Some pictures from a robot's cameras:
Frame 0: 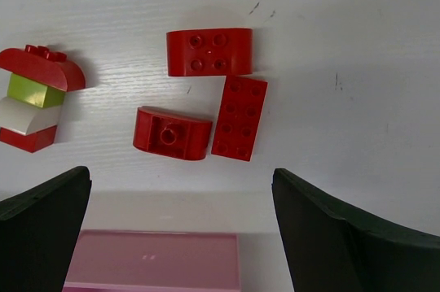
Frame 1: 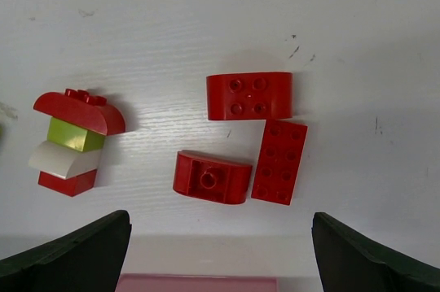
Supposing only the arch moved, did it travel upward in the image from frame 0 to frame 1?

No.

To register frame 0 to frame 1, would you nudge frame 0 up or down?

Down.

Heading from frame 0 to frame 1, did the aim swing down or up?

Up.

